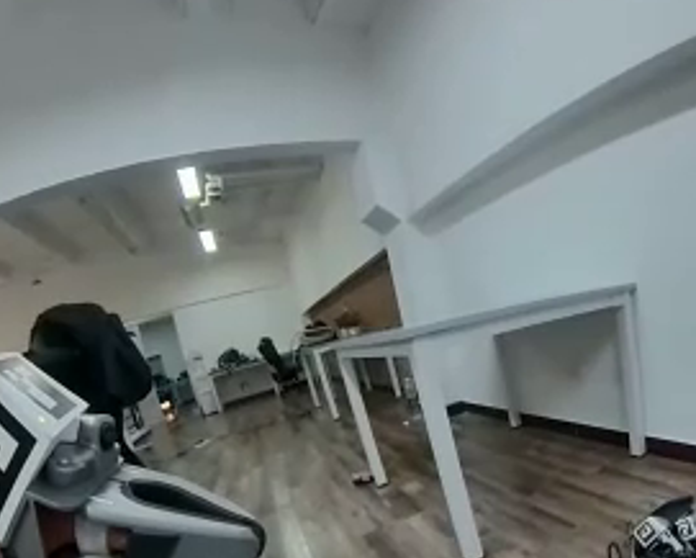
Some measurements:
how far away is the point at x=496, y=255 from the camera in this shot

The depth is 209.4 cm.

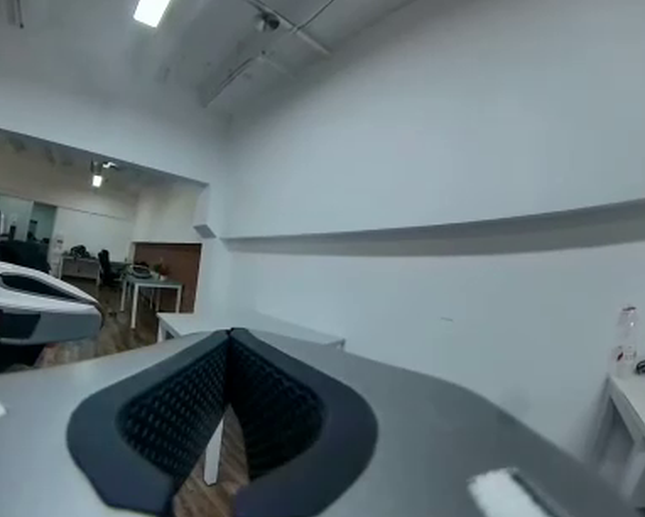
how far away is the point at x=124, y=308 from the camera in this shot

The depth is 372.1 cm.

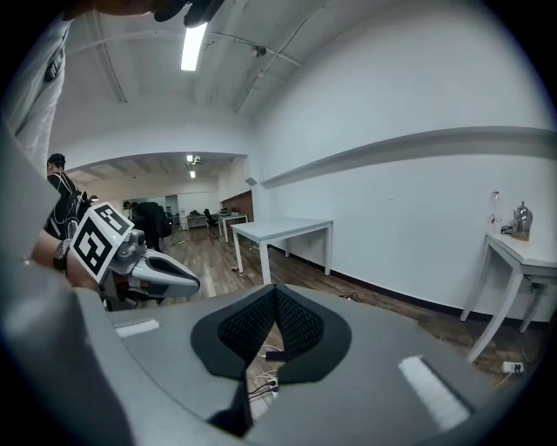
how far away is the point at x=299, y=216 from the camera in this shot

The depth is 203.3 cm.

